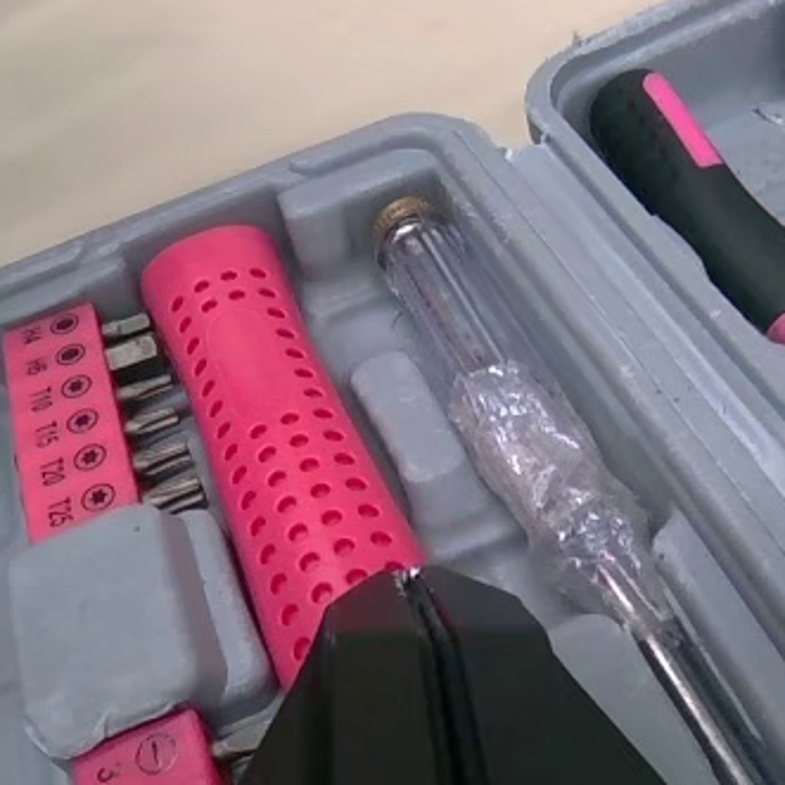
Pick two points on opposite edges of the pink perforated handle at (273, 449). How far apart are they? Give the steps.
Physical span ≈ 2.0 cm
Opposite edges: (212, 471), (353, 422)
Apparent span = √((353 - 212)² + (471 - 422)²) = 149 px
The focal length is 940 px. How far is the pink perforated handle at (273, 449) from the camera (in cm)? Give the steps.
Depth = focal length × physical span / apparent span = 940 × 2.0 / 149 = 12.6 cm
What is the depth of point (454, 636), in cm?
8.4
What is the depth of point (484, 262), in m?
0.142
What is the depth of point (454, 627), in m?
0.086
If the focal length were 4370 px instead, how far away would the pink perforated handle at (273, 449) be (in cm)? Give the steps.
Depth = focal length × physical span / apparent span = 4370 × 2.0 / 149 = 58.7 cm
